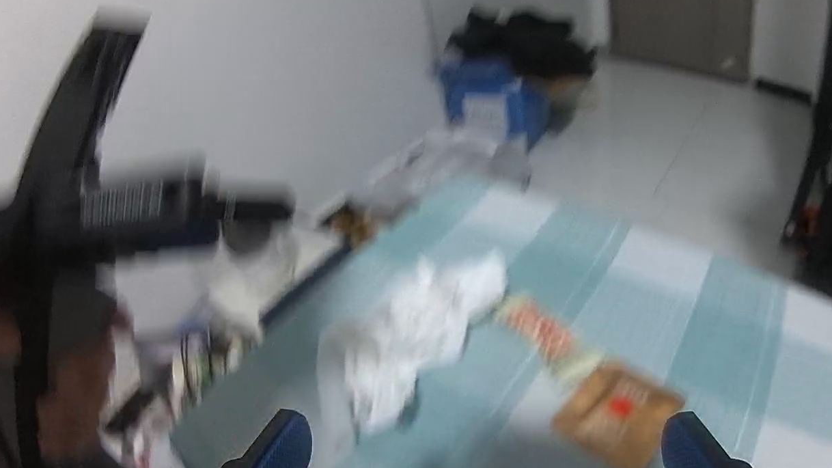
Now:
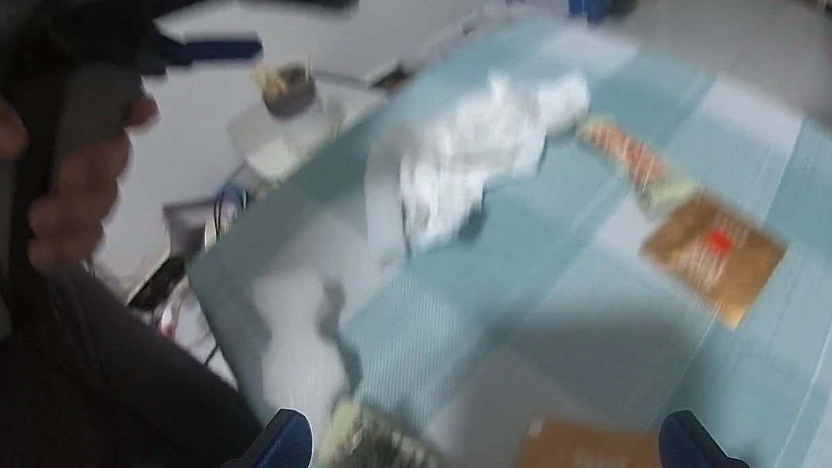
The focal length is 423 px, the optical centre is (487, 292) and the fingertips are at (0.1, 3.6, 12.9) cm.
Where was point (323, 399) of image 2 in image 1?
out of view
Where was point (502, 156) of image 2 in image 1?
[430, 345]
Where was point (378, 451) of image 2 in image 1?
out of view
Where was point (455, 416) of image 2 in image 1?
out of view
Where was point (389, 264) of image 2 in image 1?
[342, 446]
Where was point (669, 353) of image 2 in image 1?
out of view
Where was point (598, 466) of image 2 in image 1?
out of view
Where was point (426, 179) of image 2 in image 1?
[367, 370]
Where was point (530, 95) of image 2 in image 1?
[452, 286]
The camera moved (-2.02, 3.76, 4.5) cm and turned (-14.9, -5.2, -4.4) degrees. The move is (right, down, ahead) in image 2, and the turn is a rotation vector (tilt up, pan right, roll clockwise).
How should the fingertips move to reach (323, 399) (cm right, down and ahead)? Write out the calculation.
In image 1: out of view, so can't triangulate
Estimated depth ≈ 16.4 cm
Right of the camera ≈ -6.9 cm
Down from the camera ≈ 4.5 cm
Offset = (right, down, depth) - fingertips = (-6.9, 4.5, 16.4) - (0.1, 3.6, 12.9) = (-7.0, 0.9, 3.5) cm
Would closing now pinch that exact spot? no
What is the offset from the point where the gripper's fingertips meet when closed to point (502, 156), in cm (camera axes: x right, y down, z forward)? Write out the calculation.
In image 1: (430, 345)
Lens distortion: too large to triangulate
Estimated depth ≈ 22.5 cm
Right of the camera ≈ 0.8 cm
Down from the camera ≈ -7.5 cm
Offset = (right, down, depth) - fingertips = (0.8, -7.5, 22.5) - (0.1, 3.6, 12.9) = (0.7, -11.1, 9.6) cm
Would closing now pinch that exact spot? no
